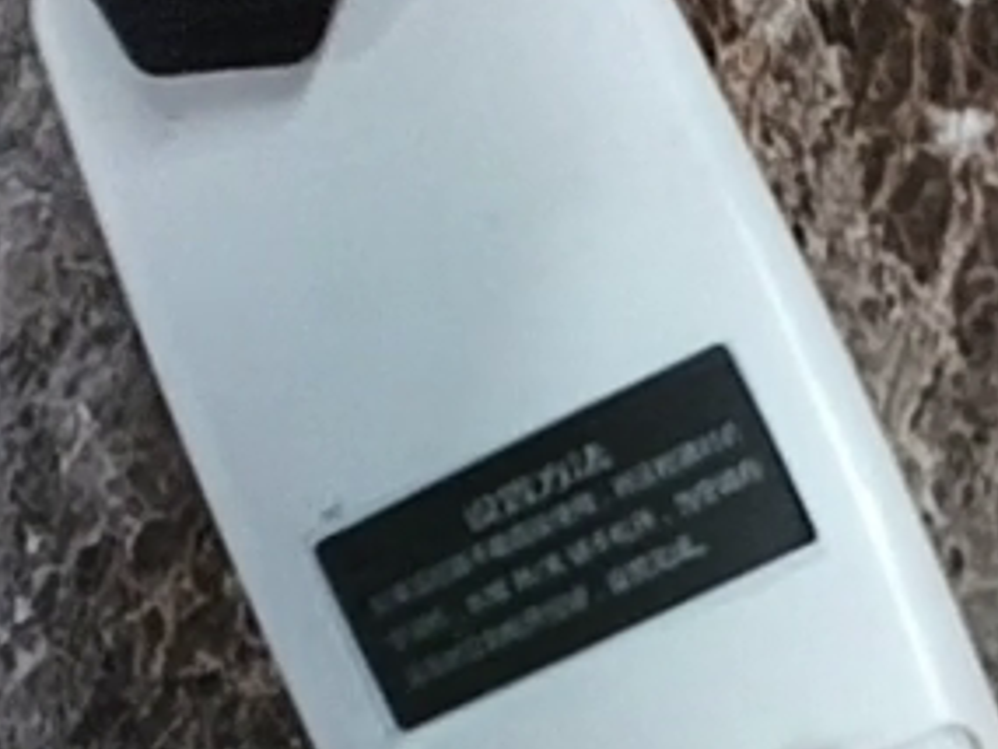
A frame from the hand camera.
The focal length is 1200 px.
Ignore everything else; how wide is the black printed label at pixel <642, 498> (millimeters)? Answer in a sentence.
The black printed label at pixel <642, 498> is roughly 16 millimeters across.
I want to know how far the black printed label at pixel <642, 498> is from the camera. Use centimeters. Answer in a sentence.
The black printed label at pixel <642, 498> sits 9 centimeters from the camera.
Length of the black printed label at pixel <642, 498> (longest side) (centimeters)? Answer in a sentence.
The span of the black printed label at pixel <642, 498> along its longest direction is 4 centimeters.
